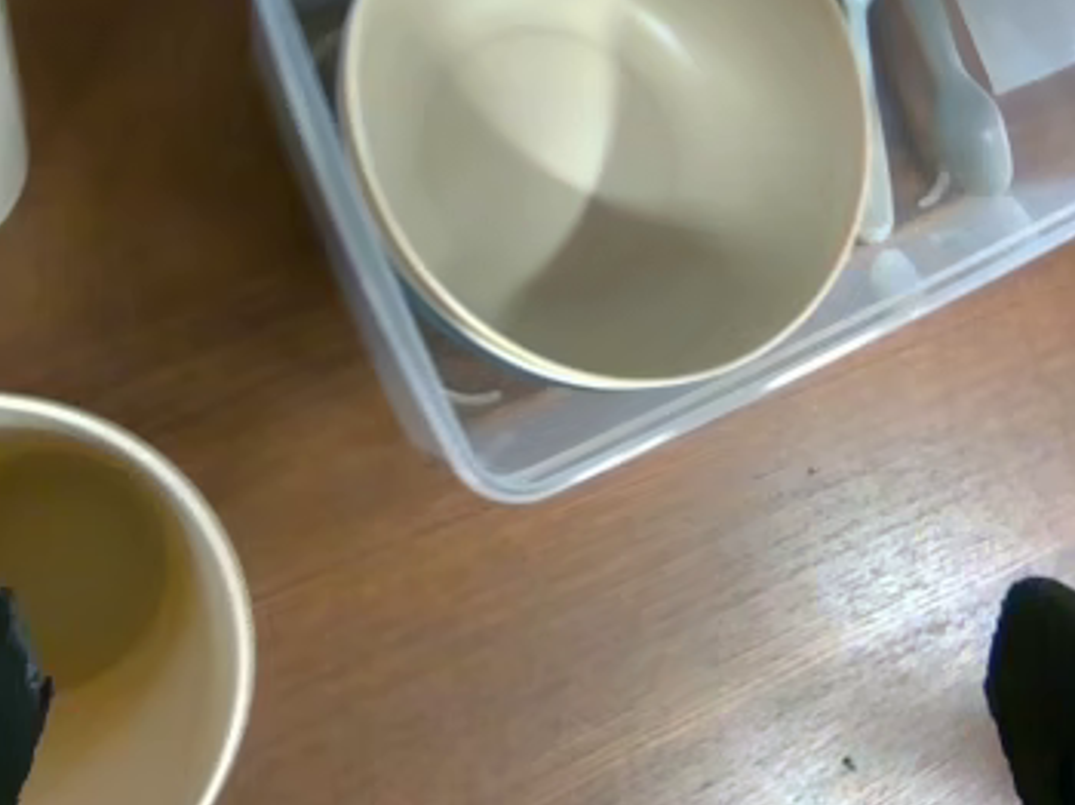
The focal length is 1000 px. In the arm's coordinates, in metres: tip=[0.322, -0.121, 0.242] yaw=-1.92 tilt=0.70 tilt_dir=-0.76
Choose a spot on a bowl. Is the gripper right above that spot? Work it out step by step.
Bowl: at (600, 96)
Going straight down, the gripper lands at: (272, 511)
Error right in the image ≈ 0.104 m
Error up in the image ≈ 0.149 m
Image right, in the arm's axes = (cos(yaw), sin(yaw)) = (cos(-1.92), sin(-1.92)) = (-0.342, -0.940)
Image up, in the arm's axes = (-sin(yaw), cos(yaw)) = (0.940, -0.342)
Move = error right × image right + error up × image up = 0.104 × (-0.342, -0.940) + 0.149 × (0.940, -0.342) = (0.104, -0.149) m
Target = tip + move = (0.322, -0.121) + (0.104, -0.149) = (0.426, -0.270) m
Distance to move = √(0.104² + (-0.149)²) = 0.182 m
Lined up (within 0.02 m)? 0.182 ≥ 0.02, so no
